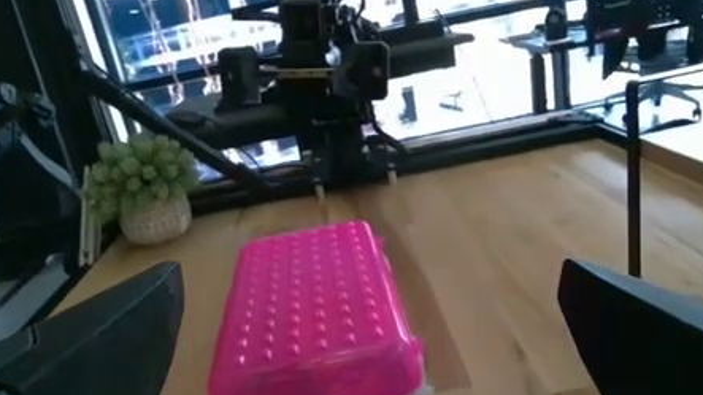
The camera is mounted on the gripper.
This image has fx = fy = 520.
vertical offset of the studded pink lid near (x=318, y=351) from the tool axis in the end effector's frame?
13.3 cm down
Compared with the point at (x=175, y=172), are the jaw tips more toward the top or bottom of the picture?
bottom
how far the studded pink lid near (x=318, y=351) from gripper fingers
20.1 cm
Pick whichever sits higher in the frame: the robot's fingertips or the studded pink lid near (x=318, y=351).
the robot's fingertips
